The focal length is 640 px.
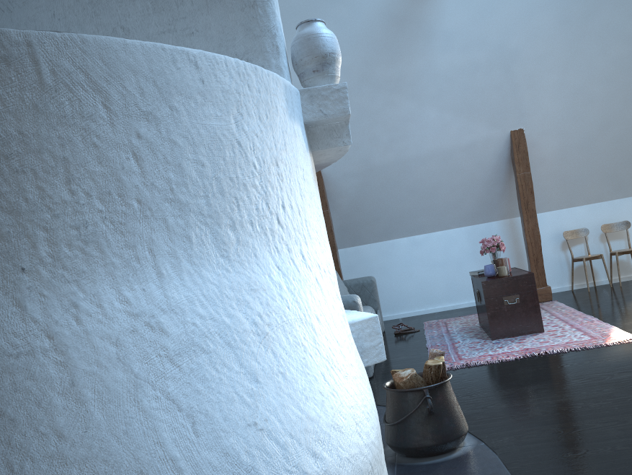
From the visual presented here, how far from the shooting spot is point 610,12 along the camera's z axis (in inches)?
234

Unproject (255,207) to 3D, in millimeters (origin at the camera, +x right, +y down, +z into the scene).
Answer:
(-181, -89, 1922)

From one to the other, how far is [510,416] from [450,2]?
13.5 feet

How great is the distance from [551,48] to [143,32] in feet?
15.8

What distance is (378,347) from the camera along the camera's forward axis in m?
2.74

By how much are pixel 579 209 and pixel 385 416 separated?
5.36 m

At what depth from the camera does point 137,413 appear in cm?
135

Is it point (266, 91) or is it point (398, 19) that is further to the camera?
point (398, 19)

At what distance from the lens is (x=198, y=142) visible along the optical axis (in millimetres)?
1776

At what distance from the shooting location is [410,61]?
625cm

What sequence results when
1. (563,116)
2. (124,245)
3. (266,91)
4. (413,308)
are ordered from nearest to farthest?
(124,245) → (266,91) → (563,116) → (413,308)

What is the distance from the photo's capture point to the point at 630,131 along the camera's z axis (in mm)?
6760

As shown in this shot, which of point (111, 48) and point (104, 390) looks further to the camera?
point (111, 48)

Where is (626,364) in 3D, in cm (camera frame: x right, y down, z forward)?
(181, 74, 367)

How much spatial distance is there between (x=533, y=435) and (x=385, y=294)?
16.3 ft

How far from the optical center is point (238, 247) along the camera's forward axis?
5.95 ft

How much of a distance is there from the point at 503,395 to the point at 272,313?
7.23ft

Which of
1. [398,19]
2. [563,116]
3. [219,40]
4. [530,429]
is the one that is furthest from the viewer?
[563,116]

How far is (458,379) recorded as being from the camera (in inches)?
160

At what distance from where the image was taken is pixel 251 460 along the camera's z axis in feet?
4.46

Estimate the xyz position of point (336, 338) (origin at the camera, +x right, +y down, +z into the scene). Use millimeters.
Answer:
(67, 322, 2040)

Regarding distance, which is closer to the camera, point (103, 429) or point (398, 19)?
point (103, 429)

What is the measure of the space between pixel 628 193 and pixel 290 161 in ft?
20.7
